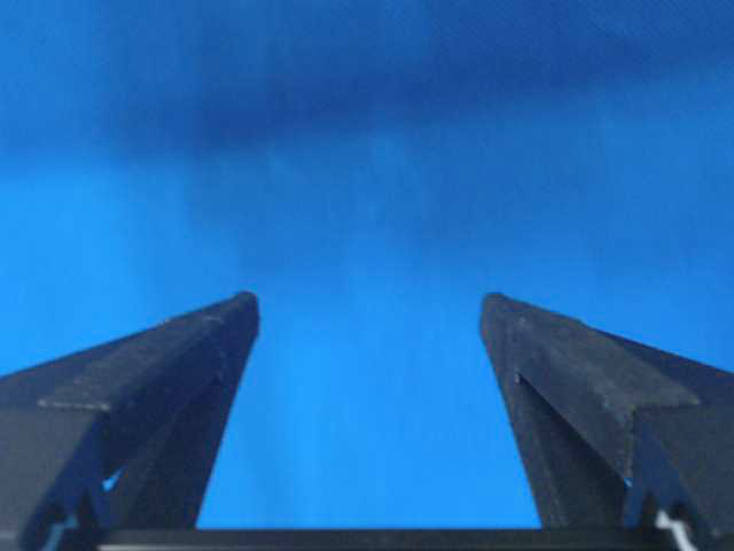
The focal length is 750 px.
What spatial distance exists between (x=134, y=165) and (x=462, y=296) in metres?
0.093

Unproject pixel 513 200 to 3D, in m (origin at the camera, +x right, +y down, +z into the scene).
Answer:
(0.040, -0.023, 0.198)

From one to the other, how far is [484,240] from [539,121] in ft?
0.112

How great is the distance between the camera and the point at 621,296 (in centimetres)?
20.4

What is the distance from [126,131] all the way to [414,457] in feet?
0.388

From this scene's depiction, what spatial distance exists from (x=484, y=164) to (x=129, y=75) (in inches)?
3.70

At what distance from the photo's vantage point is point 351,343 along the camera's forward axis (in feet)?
0.673

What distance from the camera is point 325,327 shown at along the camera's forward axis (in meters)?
0.204

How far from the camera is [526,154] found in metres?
0.196

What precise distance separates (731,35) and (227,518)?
0.620 feet

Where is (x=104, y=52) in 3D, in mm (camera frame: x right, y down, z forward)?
(-65, -59, 187)

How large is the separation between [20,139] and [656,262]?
6.73 inches

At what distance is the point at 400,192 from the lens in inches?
7.75

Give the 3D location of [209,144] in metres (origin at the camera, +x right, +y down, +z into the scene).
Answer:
(-0.040, -0.037, 0.193)

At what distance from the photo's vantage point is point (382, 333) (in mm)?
205

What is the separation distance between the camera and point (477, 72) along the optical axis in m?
0.191

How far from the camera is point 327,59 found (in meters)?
0.190

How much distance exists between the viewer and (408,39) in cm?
18.9
